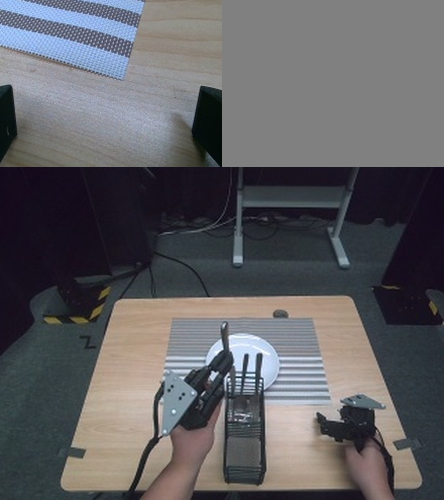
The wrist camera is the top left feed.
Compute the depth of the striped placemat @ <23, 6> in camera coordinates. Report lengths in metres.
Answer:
approx. 0.132 m
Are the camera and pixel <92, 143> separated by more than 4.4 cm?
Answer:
yep
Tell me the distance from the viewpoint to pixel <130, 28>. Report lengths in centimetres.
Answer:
approx. 13.2 cm
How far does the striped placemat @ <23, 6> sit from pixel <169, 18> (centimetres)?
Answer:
approx. 9.2 cm
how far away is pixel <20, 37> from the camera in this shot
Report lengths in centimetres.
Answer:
approx. 12.1 cm
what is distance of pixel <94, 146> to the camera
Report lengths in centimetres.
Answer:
approx. 9.7 cm
